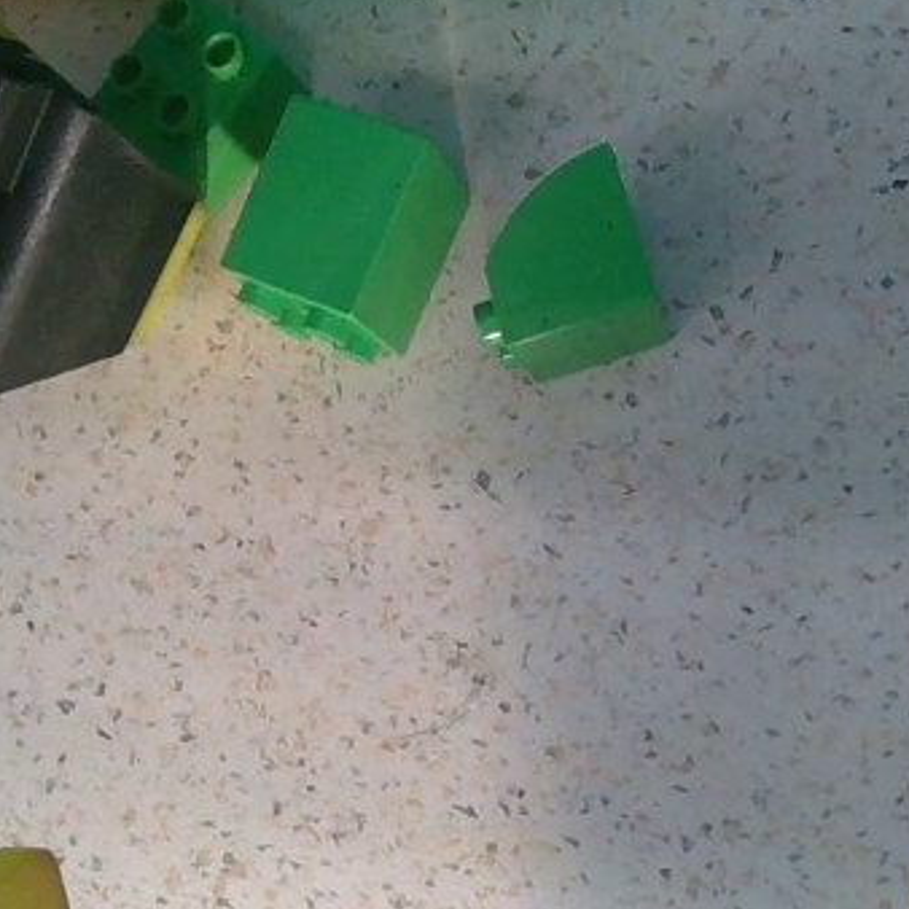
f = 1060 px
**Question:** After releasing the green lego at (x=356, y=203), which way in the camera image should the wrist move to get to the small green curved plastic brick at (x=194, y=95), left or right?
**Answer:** left

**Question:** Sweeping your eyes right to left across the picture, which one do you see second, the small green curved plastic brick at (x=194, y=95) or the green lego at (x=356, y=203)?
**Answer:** the small green curved plastic brick

